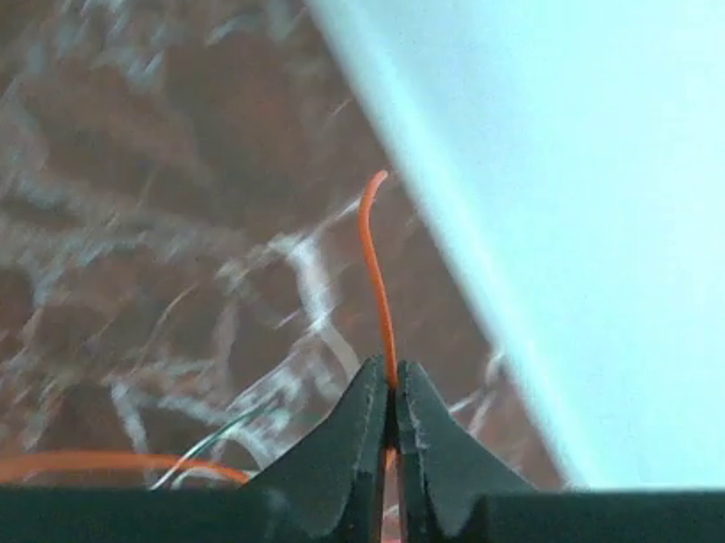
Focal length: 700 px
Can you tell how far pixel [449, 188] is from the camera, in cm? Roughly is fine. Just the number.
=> 53
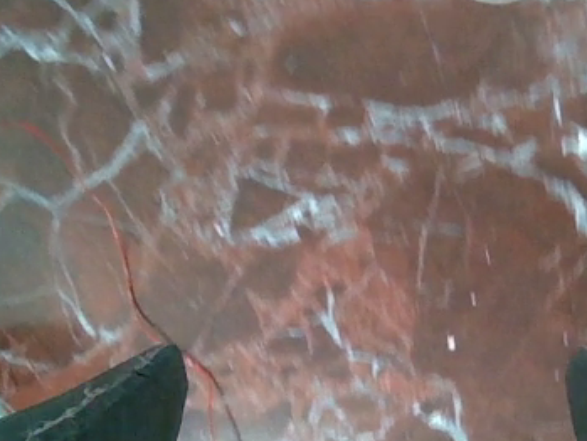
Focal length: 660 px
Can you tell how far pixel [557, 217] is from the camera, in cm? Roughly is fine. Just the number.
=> 32
